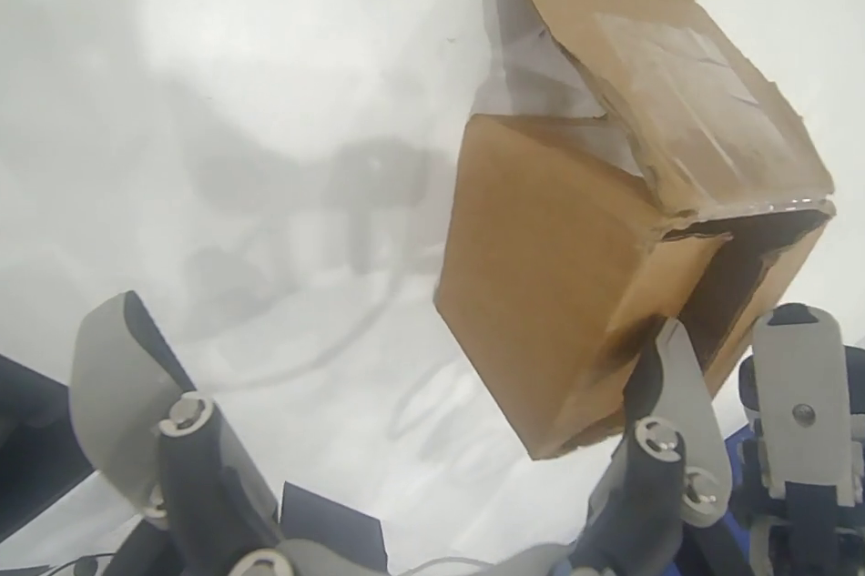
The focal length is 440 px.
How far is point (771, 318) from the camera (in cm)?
11.9
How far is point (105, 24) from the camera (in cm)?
9.3
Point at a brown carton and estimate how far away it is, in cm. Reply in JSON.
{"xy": [689, 206], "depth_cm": 8.6}
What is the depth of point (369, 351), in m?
0.191
